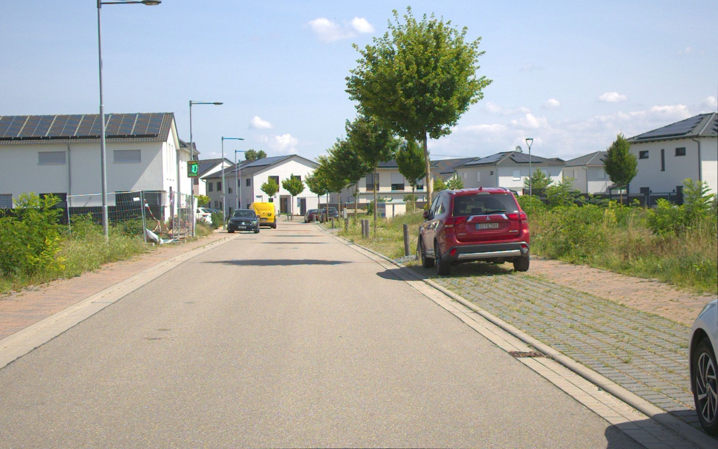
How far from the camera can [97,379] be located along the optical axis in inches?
434

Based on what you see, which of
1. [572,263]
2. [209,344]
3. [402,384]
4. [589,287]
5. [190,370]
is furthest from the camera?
[572,263]

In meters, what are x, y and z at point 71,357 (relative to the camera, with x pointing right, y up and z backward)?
(-2.78, -1.33, -12.50)

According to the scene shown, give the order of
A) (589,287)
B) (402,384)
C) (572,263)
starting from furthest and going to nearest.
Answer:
1. (572,263)
2. (589,287)
3. (402,384)

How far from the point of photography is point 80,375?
1119 cm

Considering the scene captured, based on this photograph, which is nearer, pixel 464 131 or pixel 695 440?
pixel 695 440

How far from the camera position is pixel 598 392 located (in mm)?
10341

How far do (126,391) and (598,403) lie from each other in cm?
372

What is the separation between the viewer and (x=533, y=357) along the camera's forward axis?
501 inches

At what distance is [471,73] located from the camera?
100 ft

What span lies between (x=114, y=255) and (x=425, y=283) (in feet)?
28.2

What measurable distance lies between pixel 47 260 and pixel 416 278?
22.9ft

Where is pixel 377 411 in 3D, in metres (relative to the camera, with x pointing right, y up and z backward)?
(0.15, -1.37, -9.27)

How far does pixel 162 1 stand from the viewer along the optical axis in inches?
1247

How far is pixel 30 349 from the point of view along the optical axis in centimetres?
1322

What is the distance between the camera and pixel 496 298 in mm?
19253

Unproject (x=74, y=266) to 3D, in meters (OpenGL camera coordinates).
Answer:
(-5.39, -0.89, -24.46)

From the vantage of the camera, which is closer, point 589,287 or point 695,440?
point 695,440

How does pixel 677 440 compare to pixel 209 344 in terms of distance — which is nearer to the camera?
pixel 677 440

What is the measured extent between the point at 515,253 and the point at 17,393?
49.8 feet

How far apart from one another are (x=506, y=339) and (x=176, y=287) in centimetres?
927

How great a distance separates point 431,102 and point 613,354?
1865 cm

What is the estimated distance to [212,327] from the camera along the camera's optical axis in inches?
605
